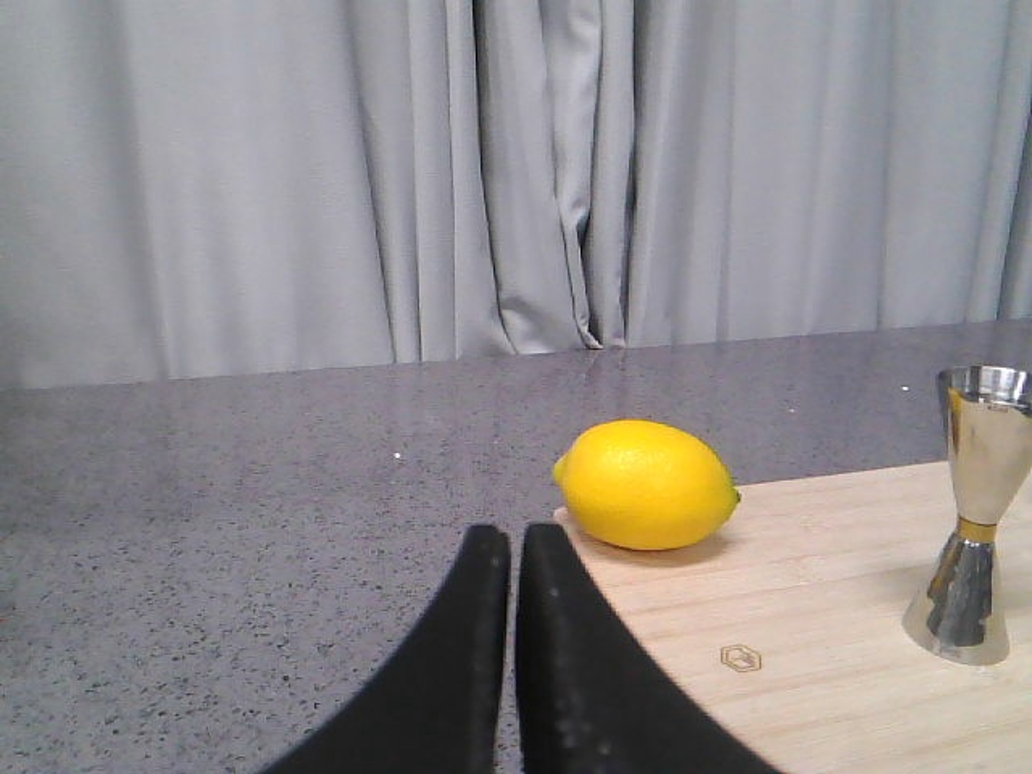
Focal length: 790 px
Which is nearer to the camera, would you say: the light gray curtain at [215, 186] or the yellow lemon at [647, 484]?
the yellow lemon
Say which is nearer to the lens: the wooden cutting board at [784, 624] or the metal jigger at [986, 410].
the metal jigger
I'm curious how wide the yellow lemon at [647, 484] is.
85 mm
